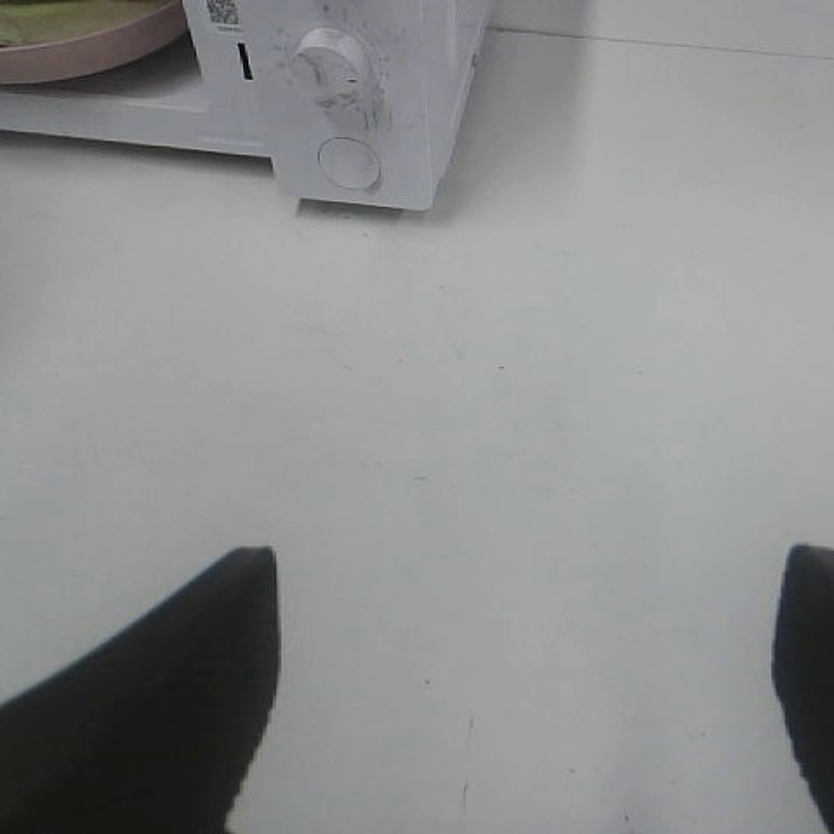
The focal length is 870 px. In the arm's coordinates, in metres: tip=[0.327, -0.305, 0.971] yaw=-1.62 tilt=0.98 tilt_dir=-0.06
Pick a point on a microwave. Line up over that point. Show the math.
Microwave: pixel (348, 91)
Where the gripper would land: below the picture
Offset right in the picture ≈ -0.082 m
Offset up in the picture ≈ 0.333 m
Picture right, in the arm's axes = (cos(yaw), sin(yaw)) = (cos(-1.62), sin(-1.62)) = (-0.049, -0.999)
Picture up, in the arm's axes = (-sin(yaw), cos(yaw)) = (0.999, -0.049)
Move = offset right × picture right + offset up × picture up = -0.082 × (-0.049, -0.999) + 0.333 × (0.999, -0.049) = (0.337, 0.066) m
New position = tip + move = (0.327, -0.305) + (0.337, 0.066) = (0.664, -0.239) m
Length of the move = √(0.337² + 0.066²) = 0.343 m
Lined up to begin with (within 0.02 m)? 0.343 ≥ 0.02, so no
